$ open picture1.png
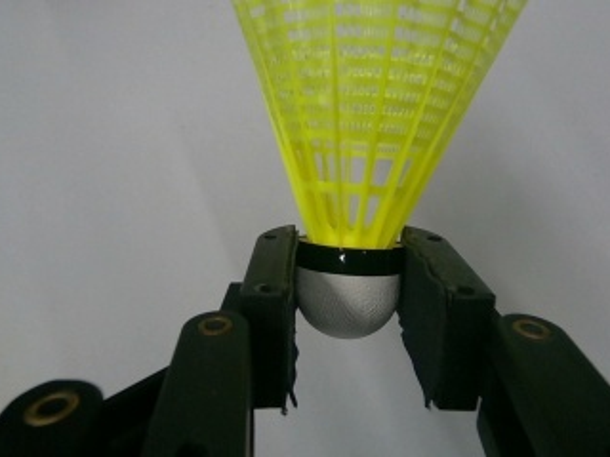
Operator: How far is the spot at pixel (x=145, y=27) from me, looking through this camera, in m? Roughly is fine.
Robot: ~0.23 m
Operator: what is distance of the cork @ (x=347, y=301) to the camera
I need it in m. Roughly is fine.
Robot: ~0.09 m
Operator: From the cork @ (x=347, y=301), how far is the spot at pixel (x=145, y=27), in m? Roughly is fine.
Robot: ~0.22 m
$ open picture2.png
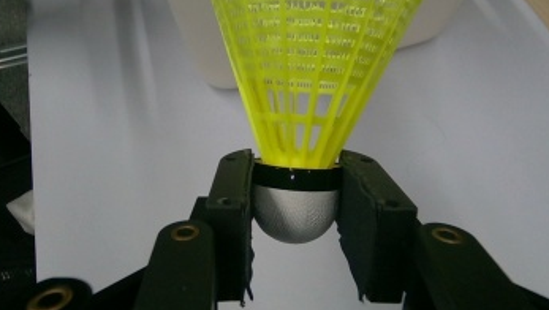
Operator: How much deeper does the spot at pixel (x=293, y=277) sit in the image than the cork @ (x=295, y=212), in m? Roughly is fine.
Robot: ~0.17 m
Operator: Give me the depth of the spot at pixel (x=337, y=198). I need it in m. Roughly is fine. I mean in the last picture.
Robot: ~0.09 m
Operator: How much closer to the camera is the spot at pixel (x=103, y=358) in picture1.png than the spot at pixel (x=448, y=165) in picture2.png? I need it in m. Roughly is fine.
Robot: 0.11 m
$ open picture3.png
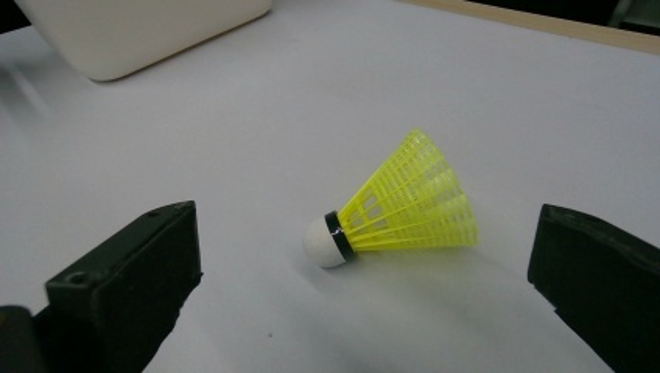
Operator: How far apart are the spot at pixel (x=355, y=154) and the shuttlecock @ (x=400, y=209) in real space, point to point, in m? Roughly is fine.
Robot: ~0.09 m
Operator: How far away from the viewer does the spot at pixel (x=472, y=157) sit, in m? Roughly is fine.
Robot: ~0.22 m
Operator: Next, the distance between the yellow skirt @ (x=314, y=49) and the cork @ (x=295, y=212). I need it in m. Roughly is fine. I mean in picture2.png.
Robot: ~0.04 m
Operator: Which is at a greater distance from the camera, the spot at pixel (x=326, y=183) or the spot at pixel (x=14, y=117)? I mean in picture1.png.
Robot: The spot at pixel (x=14, y=117)
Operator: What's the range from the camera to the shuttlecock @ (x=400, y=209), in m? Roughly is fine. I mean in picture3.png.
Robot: ~0.15 m
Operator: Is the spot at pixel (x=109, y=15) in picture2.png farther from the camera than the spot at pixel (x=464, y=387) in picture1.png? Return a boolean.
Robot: True
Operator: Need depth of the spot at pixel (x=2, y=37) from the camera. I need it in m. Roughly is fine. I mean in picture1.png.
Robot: ~0.24 m
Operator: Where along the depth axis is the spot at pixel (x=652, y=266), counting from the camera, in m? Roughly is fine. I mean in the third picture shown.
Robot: ~0.06 m
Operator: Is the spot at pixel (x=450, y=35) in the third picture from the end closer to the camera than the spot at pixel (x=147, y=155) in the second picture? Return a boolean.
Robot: True
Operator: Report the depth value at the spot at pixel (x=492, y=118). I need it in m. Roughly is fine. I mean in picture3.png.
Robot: ~0.24 m
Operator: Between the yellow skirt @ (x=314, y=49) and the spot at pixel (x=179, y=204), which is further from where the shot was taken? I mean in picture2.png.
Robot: The spot at pixel (x=179, y=204)
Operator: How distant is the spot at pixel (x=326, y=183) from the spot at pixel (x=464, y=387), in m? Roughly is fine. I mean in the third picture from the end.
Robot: ~0.05 m
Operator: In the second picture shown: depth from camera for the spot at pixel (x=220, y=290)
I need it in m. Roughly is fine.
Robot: ~0.07 m
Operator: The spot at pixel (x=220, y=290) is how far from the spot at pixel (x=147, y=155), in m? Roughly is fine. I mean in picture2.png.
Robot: ~0.24 m
